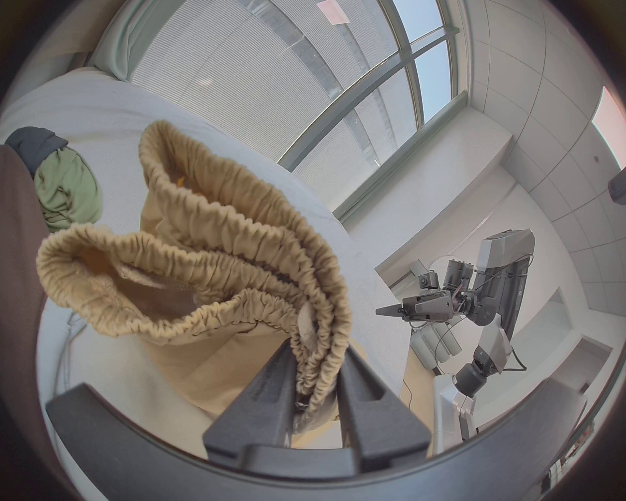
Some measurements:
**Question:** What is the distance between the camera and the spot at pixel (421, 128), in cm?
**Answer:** around 156.0 cm

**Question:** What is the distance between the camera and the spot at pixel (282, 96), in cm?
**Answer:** around 93.9 cm

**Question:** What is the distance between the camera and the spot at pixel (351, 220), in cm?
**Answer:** around 217.2 cm

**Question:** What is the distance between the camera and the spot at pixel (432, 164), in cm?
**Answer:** around 164.0 cm

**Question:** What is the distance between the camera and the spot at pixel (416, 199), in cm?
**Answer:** around 176.5 cm

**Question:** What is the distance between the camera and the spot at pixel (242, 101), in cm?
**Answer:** around 84.3 cm

